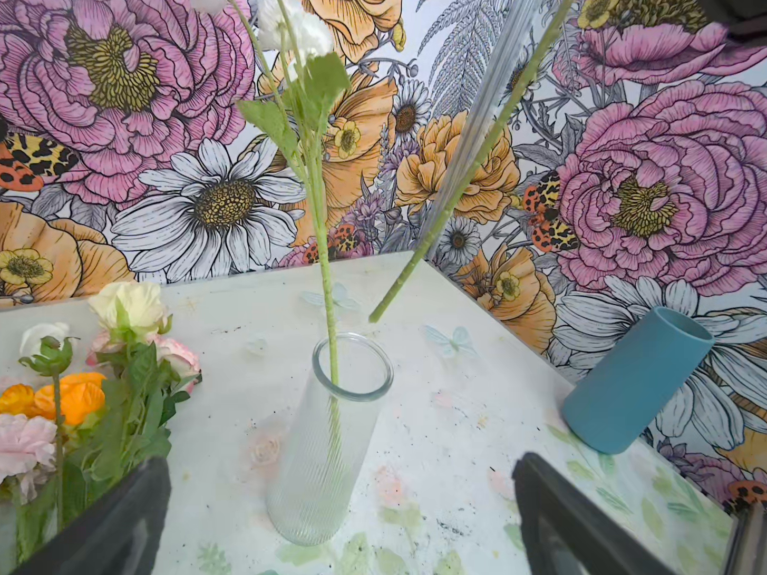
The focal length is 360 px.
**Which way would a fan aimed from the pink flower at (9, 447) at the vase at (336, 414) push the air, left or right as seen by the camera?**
Right

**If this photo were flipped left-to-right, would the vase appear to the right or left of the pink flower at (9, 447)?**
Left

